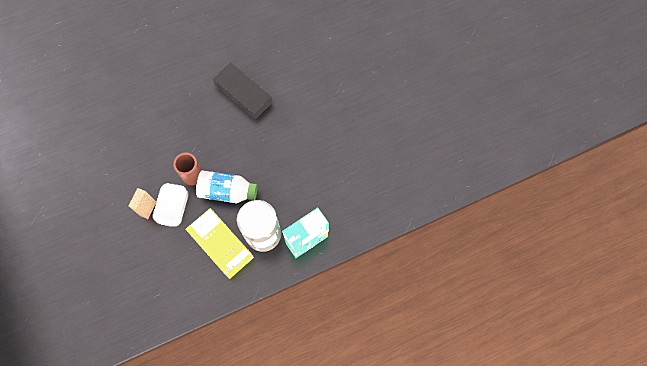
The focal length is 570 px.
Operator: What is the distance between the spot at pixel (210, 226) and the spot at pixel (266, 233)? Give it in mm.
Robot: 133
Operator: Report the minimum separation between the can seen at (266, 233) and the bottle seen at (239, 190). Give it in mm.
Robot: 29
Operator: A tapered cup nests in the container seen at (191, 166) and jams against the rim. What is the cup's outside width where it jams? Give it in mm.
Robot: 35
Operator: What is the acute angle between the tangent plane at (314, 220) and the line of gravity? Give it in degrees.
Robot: 90
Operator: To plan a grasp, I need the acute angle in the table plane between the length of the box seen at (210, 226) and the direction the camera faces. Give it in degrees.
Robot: 44
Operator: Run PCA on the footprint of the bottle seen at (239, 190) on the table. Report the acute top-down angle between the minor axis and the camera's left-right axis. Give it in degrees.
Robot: 82
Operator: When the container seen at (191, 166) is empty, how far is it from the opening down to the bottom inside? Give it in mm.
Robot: 63
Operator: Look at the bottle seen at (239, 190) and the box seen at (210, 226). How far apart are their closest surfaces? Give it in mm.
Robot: 22
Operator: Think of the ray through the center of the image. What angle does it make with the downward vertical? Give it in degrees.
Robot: 18
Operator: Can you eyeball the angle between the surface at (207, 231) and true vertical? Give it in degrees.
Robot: 90
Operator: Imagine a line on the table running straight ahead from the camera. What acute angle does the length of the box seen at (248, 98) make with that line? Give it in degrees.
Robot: 49
